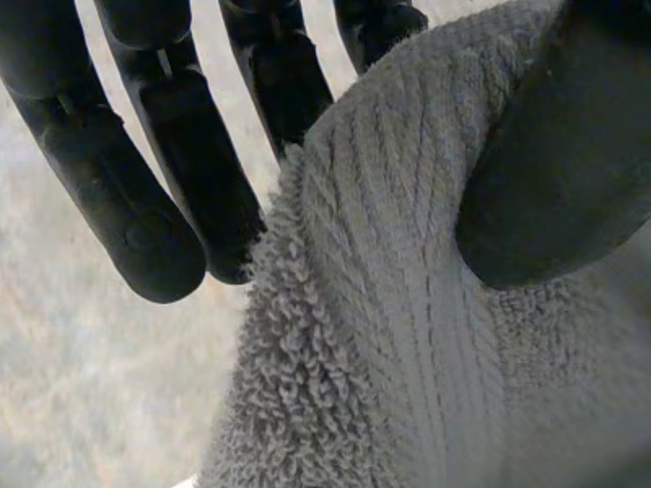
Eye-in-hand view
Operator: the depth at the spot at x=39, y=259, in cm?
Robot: 57
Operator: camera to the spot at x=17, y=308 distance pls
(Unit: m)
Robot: 0.56
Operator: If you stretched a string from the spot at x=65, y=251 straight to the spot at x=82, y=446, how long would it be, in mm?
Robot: 176
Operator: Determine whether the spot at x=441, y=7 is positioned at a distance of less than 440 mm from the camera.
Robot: No
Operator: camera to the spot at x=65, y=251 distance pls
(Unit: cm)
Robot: 57
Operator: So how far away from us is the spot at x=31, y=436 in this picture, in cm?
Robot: 56
